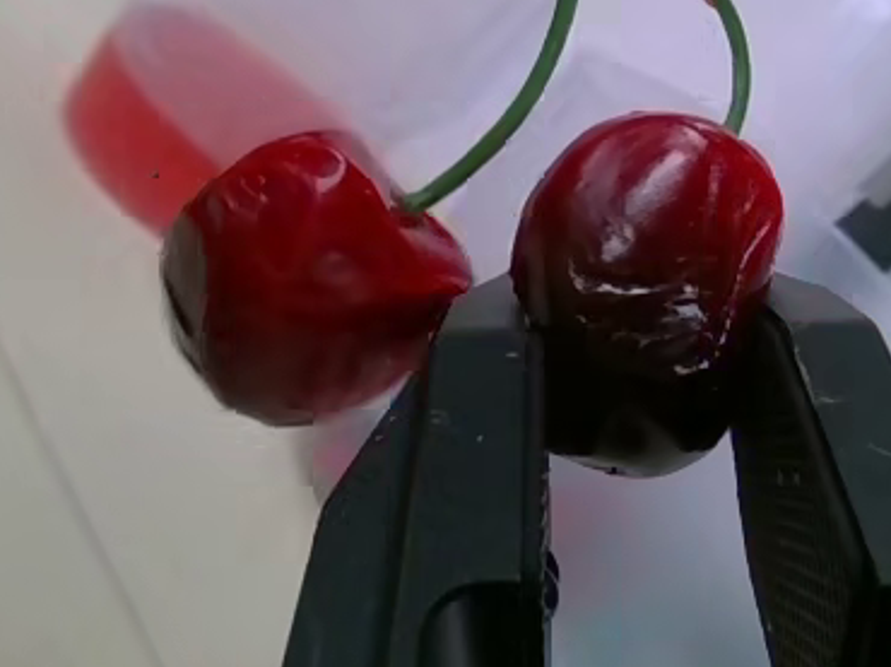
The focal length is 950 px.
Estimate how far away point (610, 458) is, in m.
0.086
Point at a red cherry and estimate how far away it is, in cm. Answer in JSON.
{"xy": [311, 290], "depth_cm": 9.1}
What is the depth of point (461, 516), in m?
0.062
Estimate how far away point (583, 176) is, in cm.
8.4
